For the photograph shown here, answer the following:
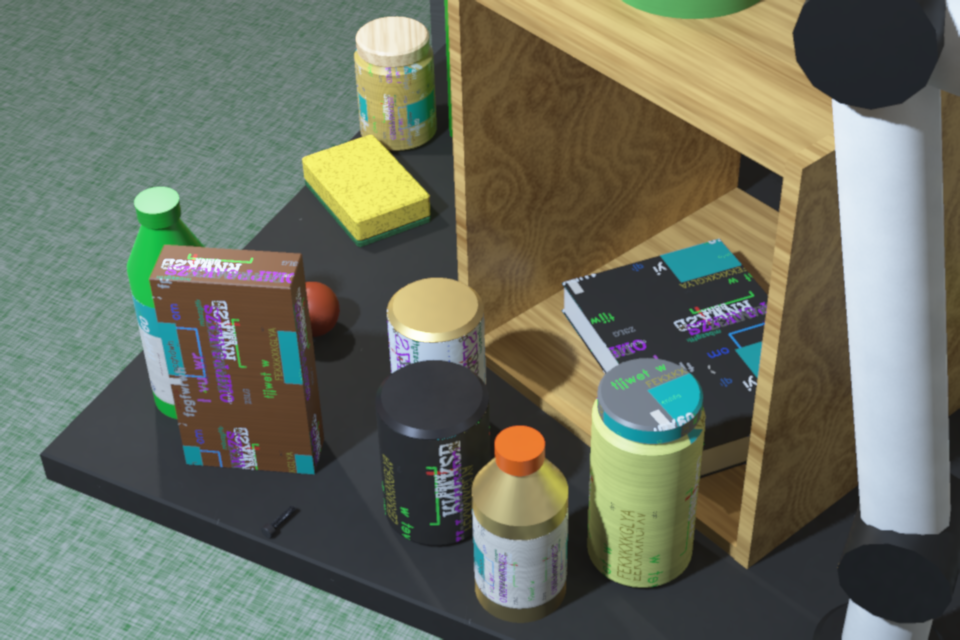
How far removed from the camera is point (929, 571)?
0.860 meters

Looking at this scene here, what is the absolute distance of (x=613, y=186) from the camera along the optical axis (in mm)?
1239

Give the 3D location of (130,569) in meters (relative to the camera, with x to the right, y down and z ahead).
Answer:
(-0.468, 0.334, 2.130)

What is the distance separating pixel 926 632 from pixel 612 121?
454mm

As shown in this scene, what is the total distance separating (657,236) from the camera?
51.65 inches

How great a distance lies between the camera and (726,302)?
120.3 centimetres

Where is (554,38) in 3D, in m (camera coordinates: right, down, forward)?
(0.045, -0.170, 0.962)

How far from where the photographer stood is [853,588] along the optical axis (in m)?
0.892

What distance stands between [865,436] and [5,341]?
1.896 meters

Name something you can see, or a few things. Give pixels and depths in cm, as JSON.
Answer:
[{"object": "can", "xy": [432, 448], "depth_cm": 101.3}, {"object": "sponge", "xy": [366, 190], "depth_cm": 133.9}]

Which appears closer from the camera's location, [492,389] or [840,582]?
[840,582]

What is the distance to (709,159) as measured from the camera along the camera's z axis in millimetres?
1310

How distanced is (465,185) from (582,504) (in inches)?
9.35

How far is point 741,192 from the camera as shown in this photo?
135.5 centimetres

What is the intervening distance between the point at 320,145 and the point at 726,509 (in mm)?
1894

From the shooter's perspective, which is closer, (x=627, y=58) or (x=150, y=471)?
(x=627, y=58)

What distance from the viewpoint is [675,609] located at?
1035 mm

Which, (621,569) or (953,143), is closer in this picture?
(953,143)
